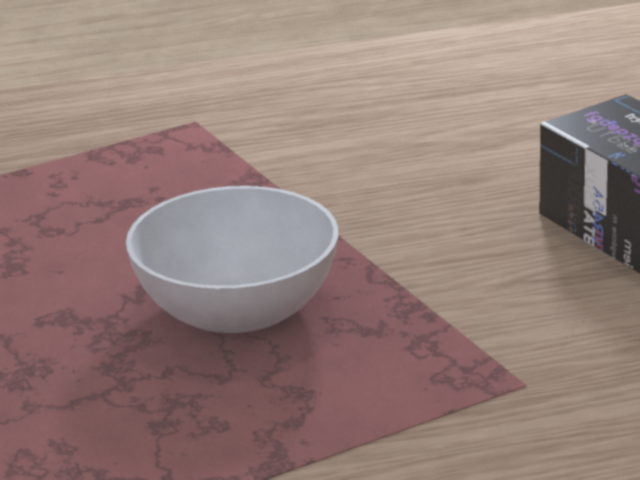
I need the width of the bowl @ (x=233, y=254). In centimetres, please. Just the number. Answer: 12
